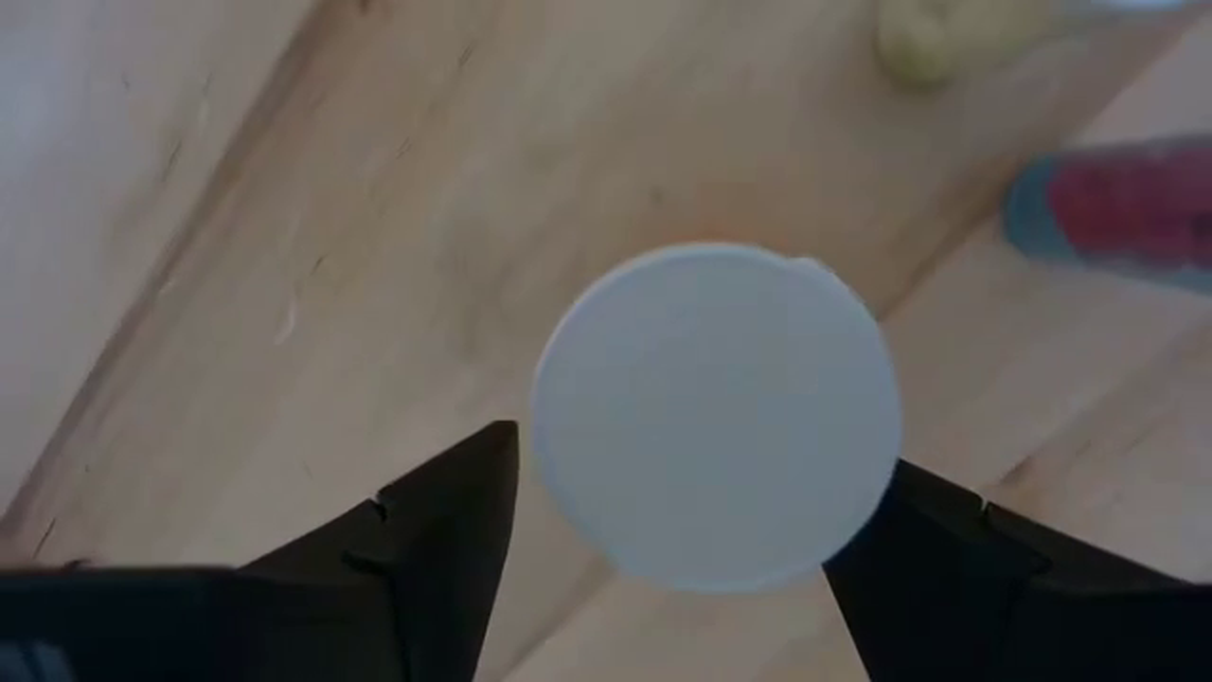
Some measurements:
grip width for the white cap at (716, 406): 0.044 m
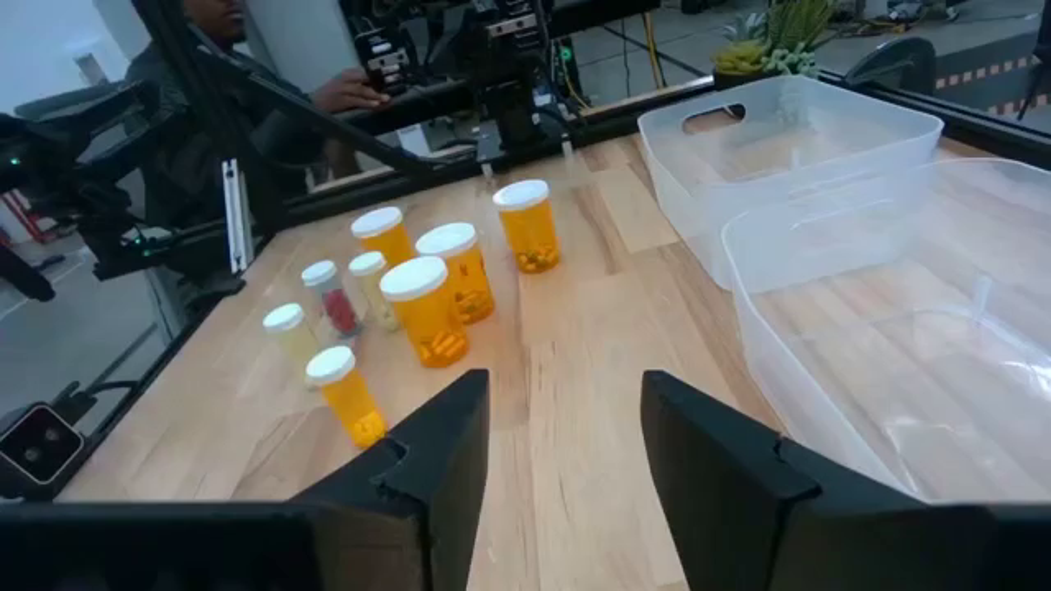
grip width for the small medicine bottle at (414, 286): 0.036 m
